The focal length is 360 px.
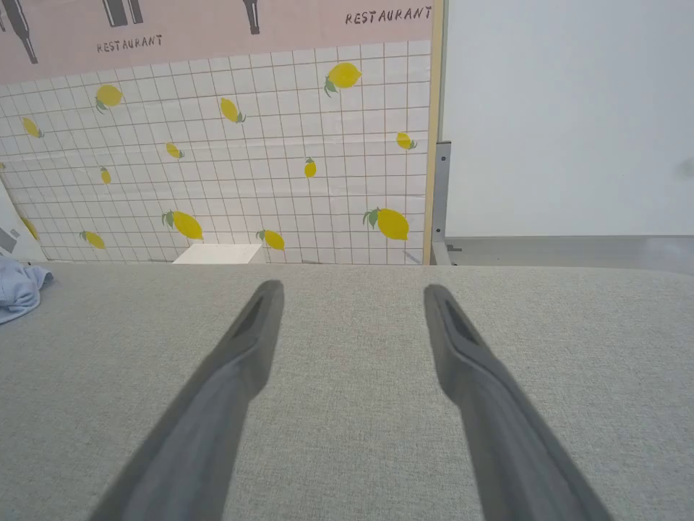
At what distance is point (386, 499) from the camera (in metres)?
0.21

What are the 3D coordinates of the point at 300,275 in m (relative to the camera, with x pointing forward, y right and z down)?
(0.441, -0.057, 0.019)

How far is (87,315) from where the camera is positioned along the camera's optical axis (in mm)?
382

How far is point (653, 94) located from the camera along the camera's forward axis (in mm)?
870

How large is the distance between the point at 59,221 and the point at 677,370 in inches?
56.43

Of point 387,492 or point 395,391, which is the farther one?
point 395,391

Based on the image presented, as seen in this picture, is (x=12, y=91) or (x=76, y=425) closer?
(x=76, y=425)

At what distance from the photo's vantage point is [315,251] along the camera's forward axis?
39.79 inches

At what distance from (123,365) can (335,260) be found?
0.73 meters

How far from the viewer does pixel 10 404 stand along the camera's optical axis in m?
0.28

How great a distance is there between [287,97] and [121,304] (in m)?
0.61

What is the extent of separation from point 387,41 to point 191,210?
0.67m

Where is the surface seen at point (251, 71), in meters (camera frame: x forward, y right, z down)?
(0.799, -0.216, -0.430)

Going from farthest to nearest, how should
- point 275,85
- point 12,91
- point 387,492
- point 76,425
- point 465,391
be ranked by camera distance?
point 12,91, point 275,85, point 76,425, point 387,492, point 465,391

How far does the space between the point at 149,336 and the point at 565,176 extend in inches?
42.66

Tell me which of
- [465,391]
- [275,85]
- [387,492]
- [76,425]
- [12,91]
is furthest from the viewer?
[12,91]

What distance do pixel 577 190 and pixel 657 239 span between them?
305 mm

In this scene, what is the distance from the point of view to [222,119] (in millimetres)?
861

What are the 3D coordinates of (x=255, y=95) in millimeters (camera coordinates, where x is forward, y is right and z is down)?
(825, -212, -385)

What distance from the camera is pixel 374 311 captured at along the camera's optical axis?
0.36 meters

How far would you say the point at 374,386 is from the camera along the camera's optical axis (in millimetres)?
277

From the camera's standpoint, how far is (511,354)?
0.30 meters
